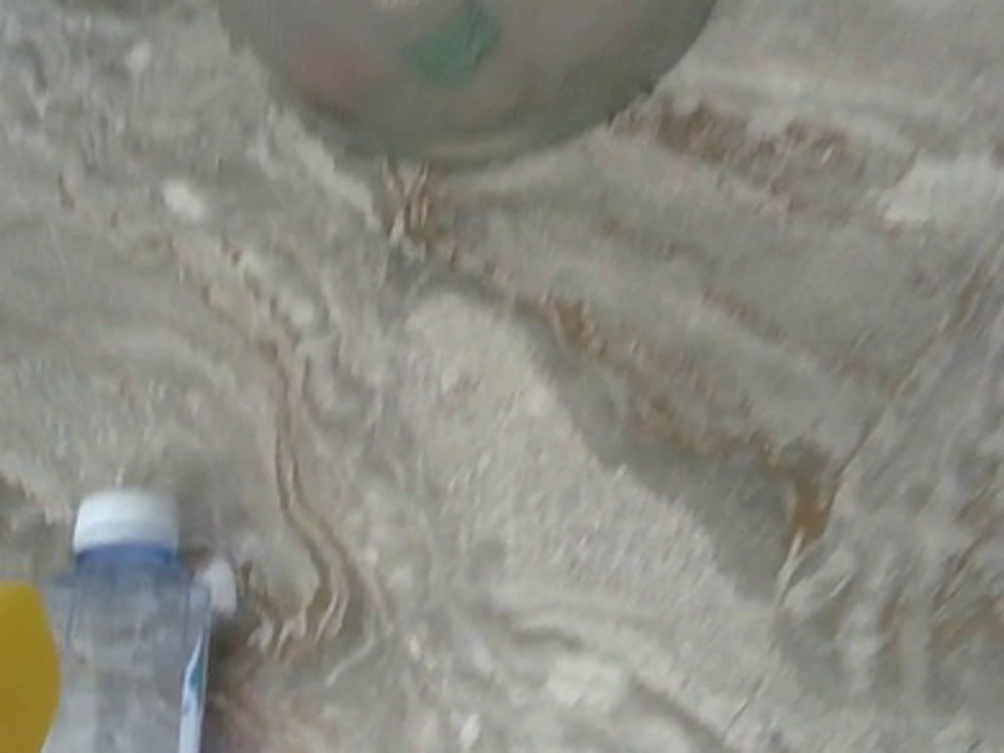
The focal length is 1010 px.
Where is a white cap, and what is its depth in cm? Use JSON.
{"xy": [116, 517], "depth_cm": 31.6}
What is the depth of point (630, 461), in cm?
32.8
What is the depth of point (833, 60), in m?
0.40
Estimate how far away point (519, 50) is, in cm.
36.9
